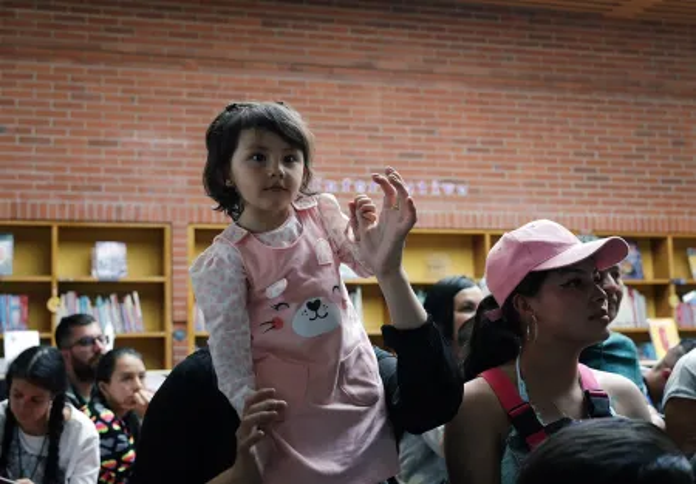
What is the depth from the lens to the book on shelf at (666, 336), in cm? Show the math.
Edge pixels: (650, 318), (660, 359)
Real span across the view ~ 35.6 cm
Span in the image = sqrt((660 - 650)**2 + (359 - 318)**2) = 42 px
Focal length ~ 990 px
Distance from the camera = focal length * real span / span in the image = 990 * 35.6 / 42 = 839.1 cm
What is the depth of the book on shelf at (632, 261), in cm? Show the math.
Edge pixels: (629, 238), (633, 280)
Real span across the view ~ 37.7 cm
Span in the image = sqrt((633 - 629)**2 + (280 - 238)**2) = 42 px
Distance from the camera = focal length * real span / span in the image = 990 * 37.7 / 42 = 888.6 cm
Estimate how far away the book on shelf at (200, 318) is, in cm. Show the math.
Edge pixels: (196, 303), (200, 332)
Real span across the view ~ 24.0 cm
Span in the image = sqrt((200 - 196)**2 + (332 - 303)**2) = 29 px
Distance from the camera = focal length * real span / span in the image = 990 * 24.0 / 29 = 819.3 cm
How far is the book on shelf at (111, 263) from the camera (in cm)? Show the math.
Edge pixels: (109, 240), (109, 280)
Real span across the view ~ 31.4 cm
Span in the image = 280 - 240 = 40 px
Distance from the camera = focal length * real span / span in the image = 990 * 31.4 / 40 = 777.1 cm
